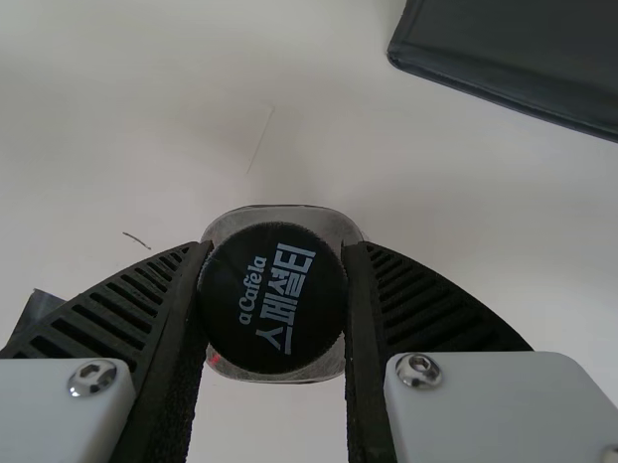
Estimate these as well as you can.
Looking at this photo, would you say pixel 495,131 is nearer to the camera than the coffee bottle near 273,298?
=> no
